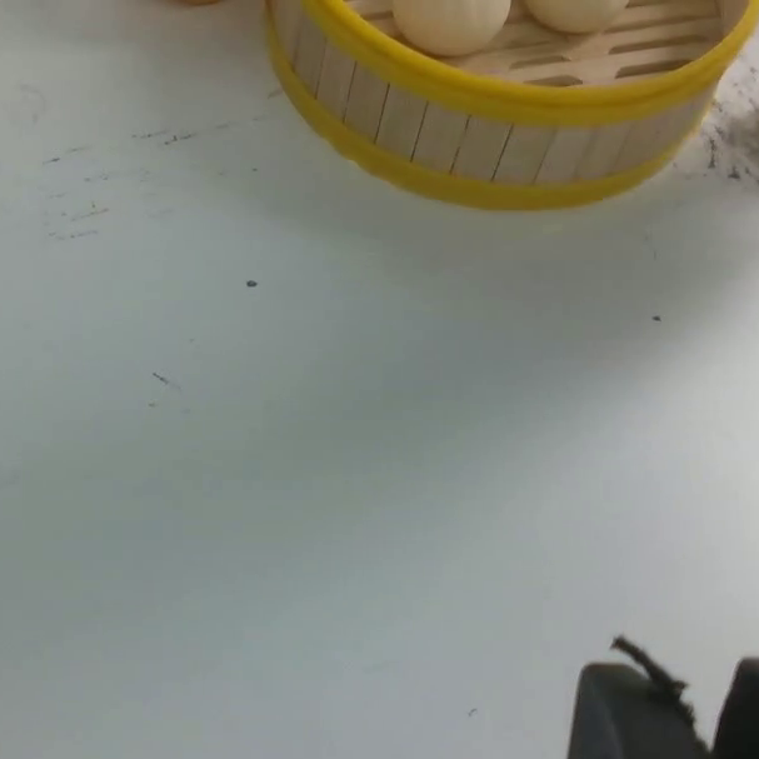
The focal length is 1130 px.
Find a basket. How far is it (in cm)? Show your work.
Position in the image: (539, 123)
Edge pixels: (294, 104), (709, 104)
Size in pixels = 709 - 294 = 415 px
Physical size ≈ 18.5 cm
Distance from the camera = focal length · physical size / size in pixels = 1130 · 18.5 / 415 = 50.4 cm
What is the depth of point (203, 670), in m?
0.408
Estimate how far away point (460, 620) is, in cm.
42.3
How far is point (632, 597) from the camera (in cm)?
43.2
